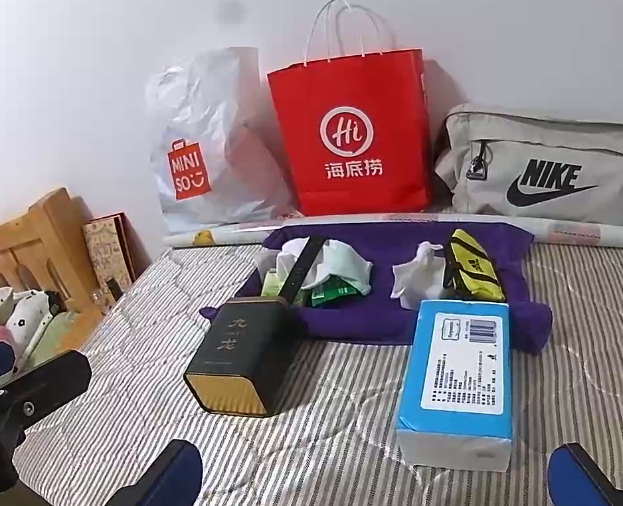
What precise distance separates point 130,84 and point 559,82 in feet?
2.823

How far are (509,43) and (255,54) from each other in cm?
42.5

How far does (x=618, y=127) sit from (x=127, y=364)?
796 mm

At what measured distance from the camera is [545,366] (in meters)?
0.351

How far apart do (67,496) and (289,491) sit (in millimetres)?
270

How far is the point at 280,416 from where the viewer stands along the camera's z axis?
381 millimetres

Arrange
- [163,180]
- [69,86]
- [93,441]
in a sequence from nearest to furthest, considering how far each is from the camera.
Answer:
[93,441]
[163,180]
[69,86]

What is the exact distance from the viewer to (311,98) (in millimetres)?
618

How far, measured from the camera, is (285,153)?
0.747 meters

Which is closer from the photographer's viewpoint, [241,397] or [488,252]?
[241,397]

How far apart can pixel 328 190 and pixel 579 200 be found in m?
0.405

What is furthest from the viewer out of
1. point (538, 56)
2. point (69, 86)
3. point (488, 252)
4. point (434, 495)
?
point (69, 86)

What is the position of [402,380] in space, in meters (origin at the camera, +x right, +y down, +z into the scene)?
(0.089, 0.127, 0.386)

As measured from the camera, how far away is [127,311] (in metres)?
0.629

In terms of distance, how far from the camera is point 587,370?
33.3 centimetres

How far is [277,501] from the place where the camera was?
0.300 metres

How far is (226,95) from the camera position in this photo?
63.3 cm

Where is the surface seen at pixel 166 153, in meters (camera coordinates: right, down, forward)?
(-0.264, -0.187, 0.698)

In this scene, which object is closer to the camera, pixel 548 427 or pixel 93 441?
pixel 548 427

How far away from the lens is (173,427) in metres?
0.397

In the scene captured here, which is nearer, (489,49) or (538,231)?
(538,231)

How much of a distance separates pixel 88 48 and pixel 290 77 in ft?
1.914

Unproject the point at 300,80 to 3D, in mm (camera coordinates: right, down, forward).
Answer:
(-25, -274, 607)
